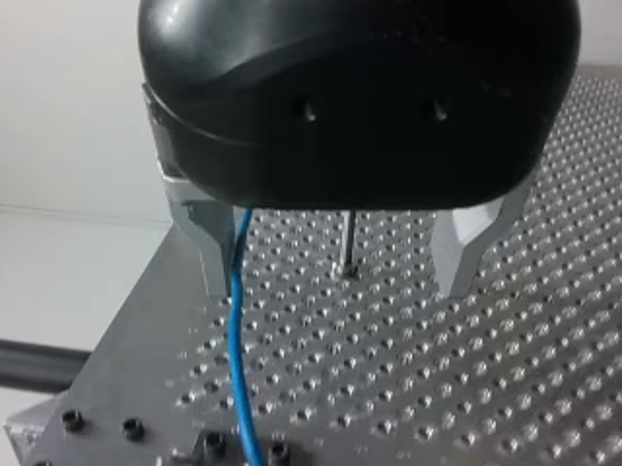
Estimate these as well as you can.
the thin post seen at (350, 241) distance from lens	38.5 centimetres
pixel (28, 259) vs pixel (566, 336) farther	pixel (28, 259)
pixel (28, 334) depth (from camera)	125.1 centimetres
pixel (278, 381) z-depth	31.5 centimetres
